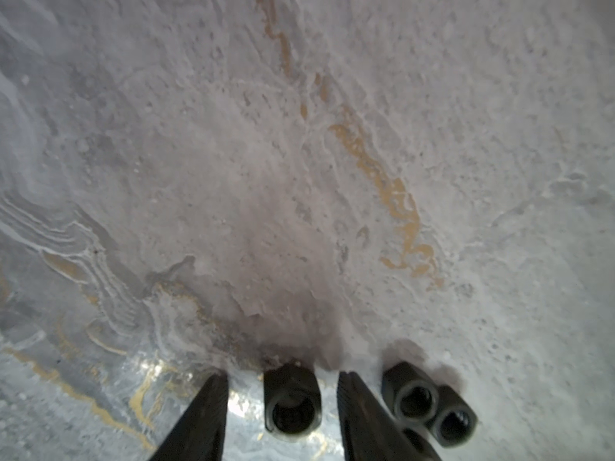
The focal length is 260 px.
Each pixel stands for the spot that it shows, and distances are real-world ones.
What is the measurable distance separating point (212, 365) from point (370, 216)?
0.256 ft

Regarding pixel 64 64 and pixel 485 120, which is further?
pixel 485 120

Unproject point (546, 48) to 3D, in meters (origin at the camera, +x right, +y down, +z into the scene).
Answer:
(0.084, -0.061, 0.102)

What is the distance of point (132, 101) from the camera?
7.9cm

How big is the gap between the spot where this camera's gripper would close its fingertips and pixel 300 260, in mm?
42

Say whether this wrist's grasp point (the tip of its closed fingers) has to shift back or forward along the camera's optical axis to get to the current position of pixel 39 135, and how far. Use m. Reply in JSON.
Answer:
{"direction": "back", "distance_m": 0.019}

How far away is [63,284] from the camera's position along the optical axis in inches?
3.17

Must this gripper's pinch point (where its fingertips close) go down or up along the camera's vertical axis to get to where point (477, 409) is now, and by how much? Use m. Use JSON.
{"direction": "down", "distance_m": 0.019}

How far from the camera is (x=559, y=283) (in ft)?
0.378

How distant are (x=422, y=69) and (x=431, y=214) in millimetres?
48

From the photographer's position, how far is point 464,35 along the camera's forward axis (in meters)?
0.096

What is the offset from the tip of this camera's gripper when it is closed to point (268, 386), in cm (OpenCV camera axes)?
(-0.5, 0.0, -0.3)

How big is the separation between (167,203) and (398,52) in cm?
9.2

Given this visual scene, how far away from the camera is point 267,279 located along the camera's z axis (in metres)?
0.093

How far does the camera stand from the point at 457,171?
0.334ft

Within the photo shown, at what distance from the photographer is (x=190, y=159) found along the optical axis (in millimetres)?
84

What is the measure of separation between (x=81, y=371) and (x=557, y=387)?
193mm

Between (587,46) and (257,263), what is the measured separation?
0.140m

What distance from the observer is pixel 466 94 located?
0.099m

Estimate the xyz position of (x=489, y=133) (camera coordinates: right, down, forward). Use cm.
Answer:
(6.6, -3.3, 10.2)

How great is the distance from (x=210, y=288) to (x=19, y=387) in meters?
0.076

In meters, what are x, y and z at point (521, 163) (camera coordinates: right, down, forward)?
(0.079, -0.023, 0.106)

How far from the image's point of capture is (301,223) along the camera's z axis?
9.3cm

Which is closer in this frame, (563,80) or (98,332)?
(98,332)
